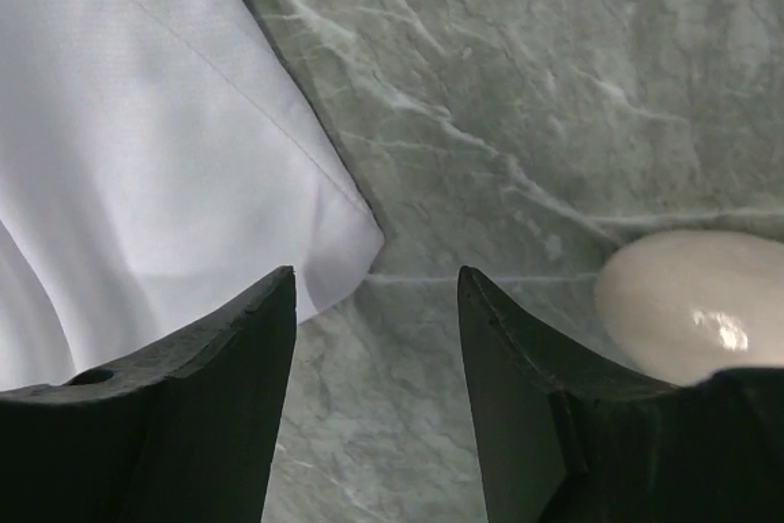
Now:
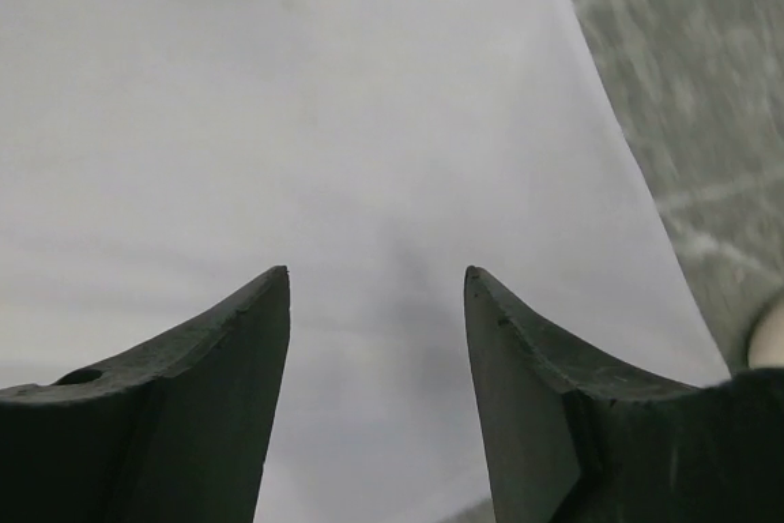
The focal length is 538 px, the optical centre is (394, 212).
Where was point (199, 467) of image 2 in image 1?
on the gripper
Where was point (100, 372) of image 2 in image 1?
on the gripper
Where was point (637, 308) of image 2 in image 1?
hidden
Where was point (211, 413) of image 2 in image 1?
on the gripper
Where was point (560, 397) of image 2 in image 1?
on the gripper
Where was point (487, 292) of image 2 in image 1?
on the gripper
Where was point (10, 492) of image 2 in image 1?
on the gripper
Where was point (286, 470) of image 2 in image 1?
hidden
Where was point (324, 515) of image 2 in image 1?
hidden
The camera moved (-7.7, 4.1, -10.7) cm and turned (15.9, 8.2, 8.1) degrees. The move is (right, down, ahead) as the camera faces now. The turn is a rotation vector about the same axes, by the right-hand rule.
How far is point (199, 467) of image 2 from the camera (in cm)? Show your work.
Same point in image 1: it moves with the camera, so can't triangulate
Estimated depth ≈ 8.1 cm
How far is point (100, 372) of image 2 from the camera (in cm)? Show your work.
Same point in image 1: it moves with the camera, so can't triangulate
Estimated depth ≈ 7.8 cm
